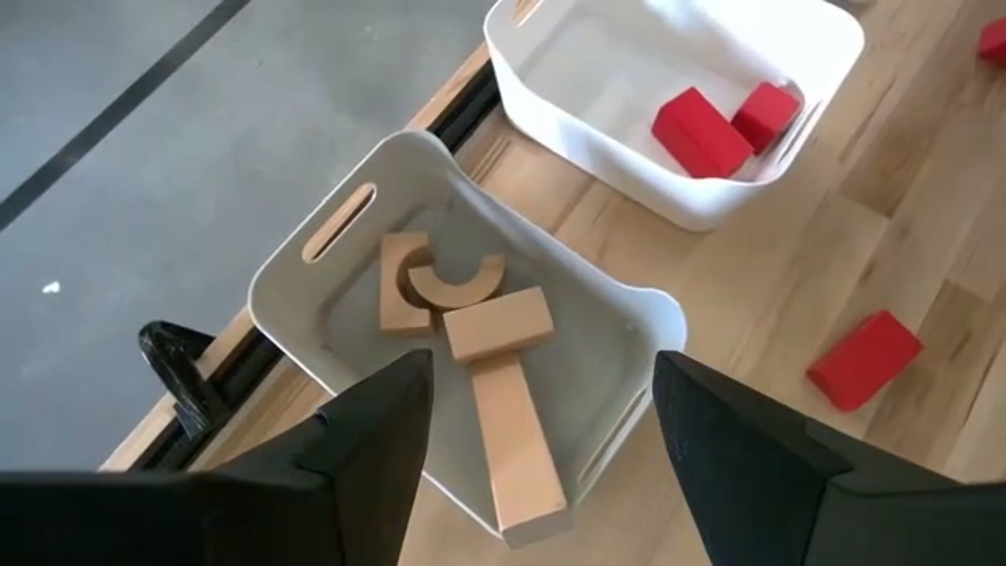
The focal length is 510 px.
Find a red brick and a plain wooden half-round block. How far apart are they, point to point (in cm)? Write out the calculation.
Red brick: at (766, 115), depth ≈ 33.6 cm
Plain wooden half-round block: at (445, 296), depth ≈ 31.1 cm
Difference in the image plane ≈ 24.1 cm
Depth difference = 33.6 − 31.1 = 2.5 cm
Straight-line distance = √(difference in the image plane² + depth difference²) = √(24.1² + 2.5²) = 24.2 cm
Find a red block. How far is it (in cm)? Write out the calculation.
Pixel: (868, 359)
Edges: (825, 395), (903, 327)
Apparent size = √((903 − 825)² + (395 − 327)²) = 103 px
Real size ≈ 6.4 cm
Distance = focal length × real size ÷ apparent size = 510 × 6.4 ÷ 103 = 31.7 cm
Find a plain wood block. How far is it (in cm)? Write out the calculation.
Pixel: (505, 324)
Edges: (448, 340), (550, 311)
Apparent size = √((550 − 448)² + (340 − 311)²) = 106 px
Real size ≈ 6.3 cm
Distance = focal length × real size ÷ apparent size = 510 × 6.3 ÷ 106 = 30.3 cm
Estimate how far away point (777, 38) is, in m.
0.33
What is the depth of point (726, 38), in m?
0.35
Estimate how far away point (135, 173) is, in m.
1.48
